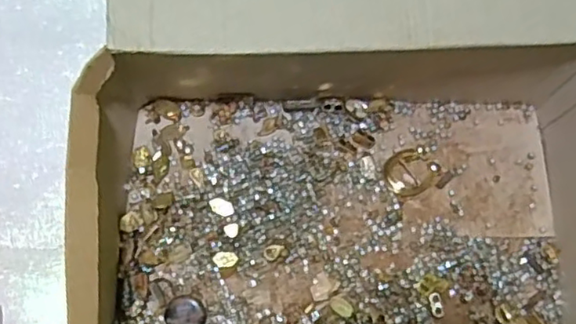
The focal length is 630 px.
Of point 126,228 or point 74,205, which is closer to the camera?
point 74,205

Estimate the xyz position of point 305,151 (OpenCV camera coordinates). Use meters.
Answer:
(0.012, -0.007, 0.478)

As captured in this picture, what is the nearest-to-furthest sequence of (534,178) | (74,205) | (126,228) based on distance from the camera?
(74,205), (126,228), (534,178)

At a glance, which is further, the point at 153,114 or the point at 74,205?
the point at 153,114

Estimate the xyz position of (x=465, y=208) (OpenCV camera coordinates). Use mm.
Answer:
(130, 35, 473)

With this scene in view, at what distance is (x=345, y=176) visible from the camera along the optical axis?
0.47 meters

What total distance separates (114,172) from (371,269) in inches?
7.66

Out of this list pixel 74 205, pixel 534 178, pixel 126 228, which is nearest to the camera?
pixel 74 205

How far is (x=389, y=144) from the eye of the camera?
487mm

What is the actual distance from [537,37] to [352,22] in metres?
0.11

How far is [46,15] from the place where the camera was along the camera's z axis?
50.7 cm

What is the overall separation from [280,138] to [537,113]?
0.650 ft

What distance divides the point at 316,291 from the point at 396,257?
6.3 centimetres

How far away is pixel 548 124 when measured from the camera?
0.49 meters

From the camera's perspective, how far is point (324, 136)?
0.48 meters

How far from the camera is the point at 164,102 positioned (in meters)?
0.47

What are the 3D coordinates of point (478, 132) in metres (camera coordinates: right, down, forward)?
(0.144, -0.021, 0.496)

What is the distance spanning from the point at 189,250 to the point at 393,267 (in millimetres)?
147

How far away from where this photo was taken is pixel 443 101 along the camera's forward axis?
1.643 feet

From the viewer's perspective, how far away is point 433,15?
40.4cm

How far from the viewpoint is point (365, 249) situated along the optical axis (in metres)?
0.46

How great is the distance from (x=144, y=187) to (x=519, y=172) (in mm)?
280
